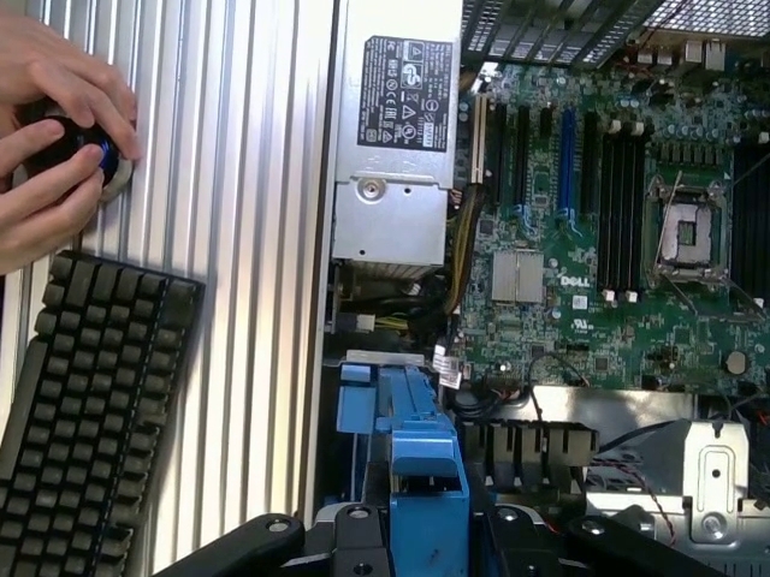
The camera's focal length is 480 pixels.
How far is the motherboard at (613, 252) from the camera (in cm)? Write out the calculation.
Physical span ~ 28.7 cm
Opposite edges: (613, 66), (613, 388)
Span in the image = 388 - 66 = 322 px
Distance = focal length * physical span / span in the image = 480 * 28.7 / 322 = 42.8 cm
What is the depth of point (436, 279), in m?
0.37
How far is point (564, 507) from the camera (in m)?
0.33
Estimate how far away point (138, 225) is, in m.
0.42
